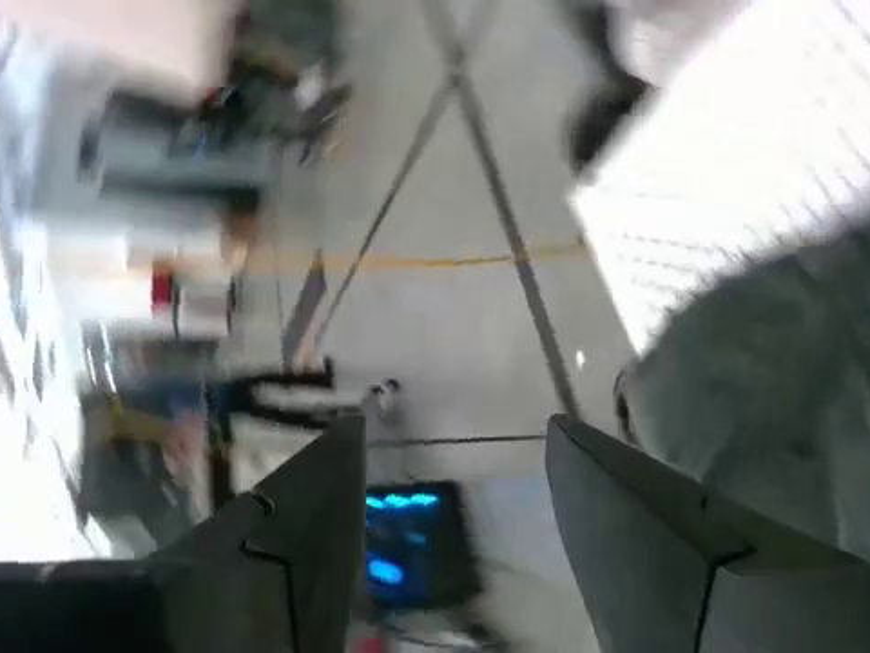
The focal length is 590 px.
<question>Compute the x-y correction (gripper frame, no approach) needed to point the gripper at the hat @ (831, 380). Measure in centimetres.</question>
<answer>The gripper should go 12.9 cm right and 2.3 cm down.</answer>
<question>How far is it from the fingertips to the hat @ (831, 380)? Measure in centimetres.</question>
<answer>It's 15.2 cm.</answer>
